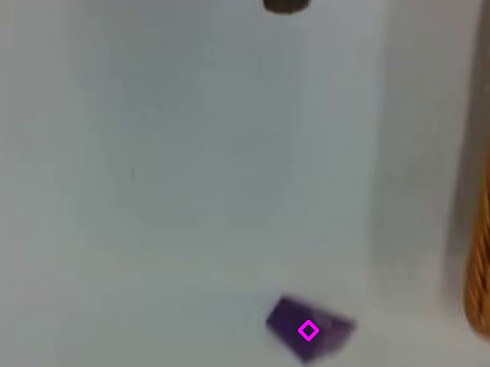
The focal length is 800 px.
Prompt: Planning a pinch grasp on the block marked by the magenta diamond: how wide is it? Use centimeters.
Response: 4 cm

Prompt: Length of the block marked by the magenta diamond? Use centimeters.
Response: 6 cm

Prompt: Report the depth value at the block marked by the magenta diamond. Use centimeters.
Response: 53 cm

